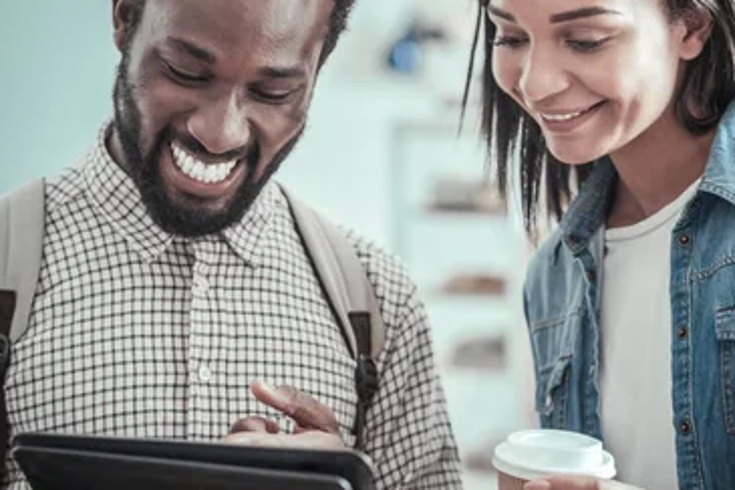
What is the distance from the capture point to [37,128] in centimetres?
494

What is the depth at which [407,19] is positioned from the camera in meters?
5.76

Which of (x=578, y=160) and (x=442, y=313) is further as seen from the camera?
(x=442, y=313)

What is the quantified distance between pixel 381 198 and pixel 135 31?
4.31m

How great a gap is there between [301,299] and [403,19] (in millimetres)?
4275

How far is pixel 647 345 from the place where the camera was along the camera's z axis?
157cm

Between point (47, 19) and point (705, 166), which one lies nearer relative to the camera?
point (705, 166)

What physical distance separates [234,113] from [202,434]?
14.6 inches

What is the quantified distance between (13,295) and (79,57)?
11.9ft

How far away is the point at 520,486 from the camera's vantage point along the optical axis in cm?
134

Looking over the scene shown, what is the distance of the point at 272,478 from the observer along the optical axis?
1170 mm

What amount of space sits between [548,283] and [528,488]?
1.65 ft

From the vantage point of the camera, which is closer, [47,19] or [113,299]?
[113,299]

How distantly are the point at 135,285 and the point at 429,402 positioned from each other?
1.26 feet

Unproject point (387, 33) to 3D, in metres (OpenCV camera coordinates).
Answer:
(0.09, -0.92, 5.83)

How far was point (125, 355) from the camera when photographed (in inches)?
61.4

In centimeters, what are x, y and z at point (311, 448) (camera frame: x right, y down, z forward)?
(-5, 18, 117)

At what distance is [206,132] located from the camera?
1490mm

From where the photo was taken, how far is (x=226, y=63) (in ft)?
4.87

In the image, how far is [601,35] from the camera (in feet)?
4.71

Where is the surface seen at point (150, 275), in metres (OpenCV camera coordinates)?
(-0.26, 0.04, 1.61)
